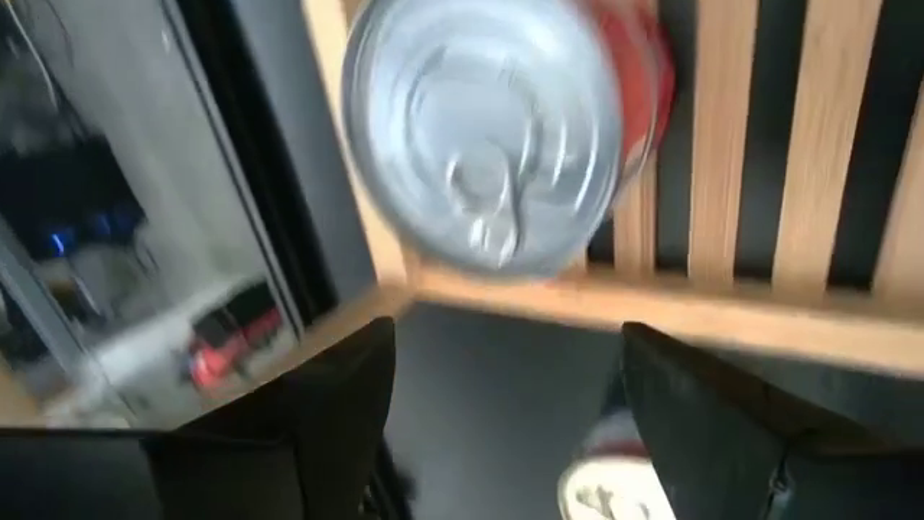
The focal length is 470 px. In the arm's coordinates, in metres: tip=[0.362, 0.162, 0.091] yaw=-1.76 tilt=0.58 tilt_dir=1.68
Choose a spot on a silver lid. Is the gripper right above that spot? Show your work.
Silver lid: at (482, 110)
Going straight down, the gripper lands at: (624, 212)
Error right in the image ≈ -0.026 m
Error up in the image ≈ 0.045 m
Image right, in the arm's axes = (cos(yaw), sin(yaw)) = (cos(-1.76), sin(-1.76)) = (-0.188, -0.982)
Image up, in the arm's axes = (-sin(yaw), cos(yaw)) = (0.982, -0.188)
Move = error right × image right + error up × image up = -0.026 × (-0.188, -0.982) + 0.045 × (0.982, -0.188) = (0.049, 0.017) m
New position = tip + move = (0.362, 0.162) + (0.049, 0.017) = (0.411, 0.179) m
Length of the move = √(0.049² + 0.017²) = 0.052 m
Lined up (within 0.02 m)? 0.052 ≥ 0.02, so no
